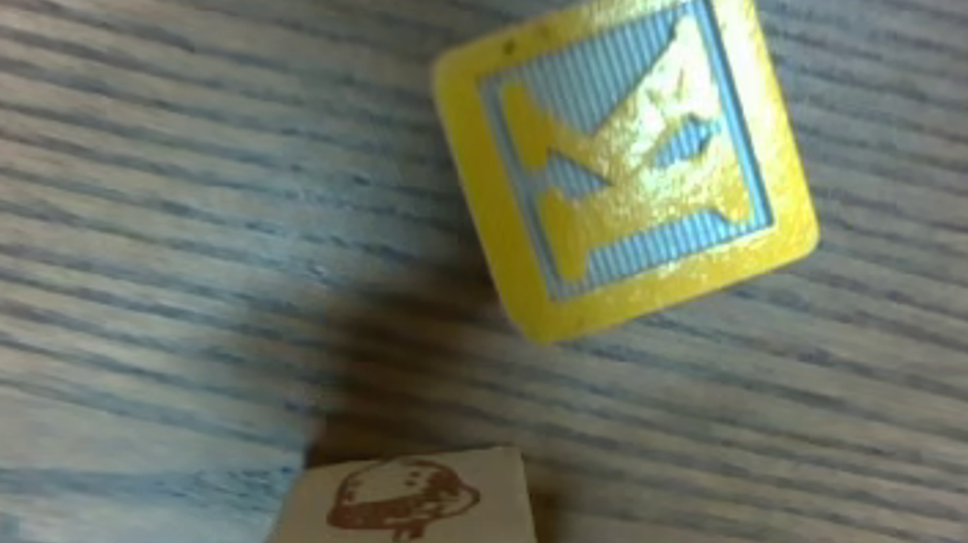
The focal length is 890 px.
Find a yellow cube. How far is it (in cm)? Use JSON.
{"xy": [612, 113], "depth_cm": 8.2}
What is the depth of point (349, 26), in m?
0.109
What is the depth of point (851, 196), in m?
0.114
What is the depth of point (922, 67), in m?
0.110
